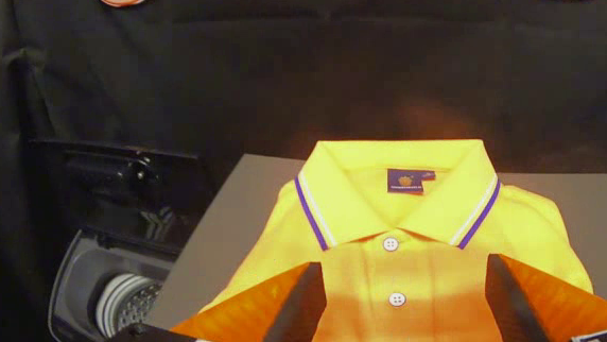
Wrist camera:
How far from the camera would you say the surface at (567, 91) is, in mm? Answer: 577 millimetres
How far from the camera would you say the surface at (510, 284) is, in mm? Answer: 118 millimetres
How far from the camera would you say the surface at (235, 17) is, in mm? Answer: 661 millimetres
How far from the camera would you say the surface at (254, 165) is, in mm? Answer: 351 millimetres
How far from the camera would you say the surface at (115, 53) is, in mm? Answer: 832 millimetres
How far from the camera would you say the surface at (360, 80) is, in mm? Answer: 685 millimetres
